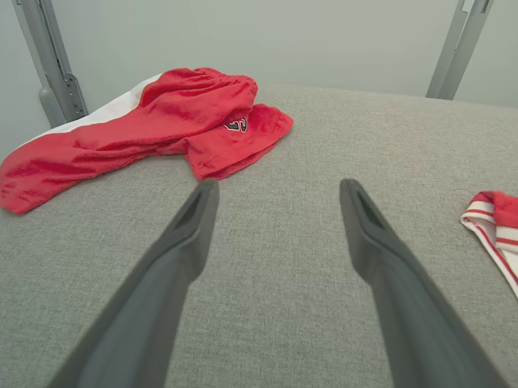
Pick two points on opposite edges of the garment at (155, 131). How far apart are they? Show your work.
Actual size: about 28.5 cm
Edges: (6, 157), (278, 110)
Apparent size = sqrt((278 - 6)^2 + (157 - 110)^2) = 276 px
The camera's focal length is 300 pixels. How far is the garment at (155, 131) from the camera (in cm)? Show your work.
Distance = focal length * actual size / apparent size = 300 * 28.5 / 276 = 31.0 cm
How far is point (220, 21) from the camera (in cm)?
72.3
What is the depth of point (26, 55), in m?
0.657
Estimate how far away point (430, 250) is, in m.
0.227
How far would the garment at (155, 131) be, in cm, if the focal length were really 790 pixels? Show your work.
Distance = focal length * actual size / apparent size = 790 * 28.5 / 276 = 81.6 cm
